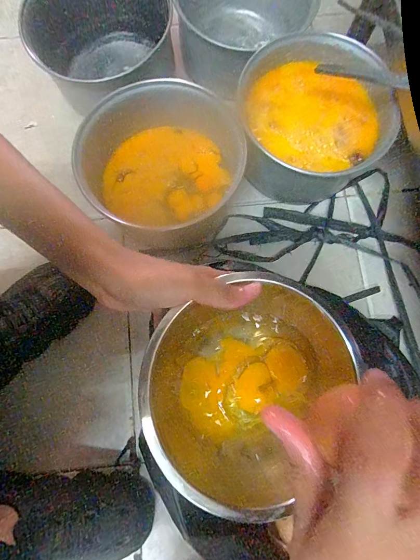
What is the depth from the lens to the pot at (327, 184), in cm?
51.2
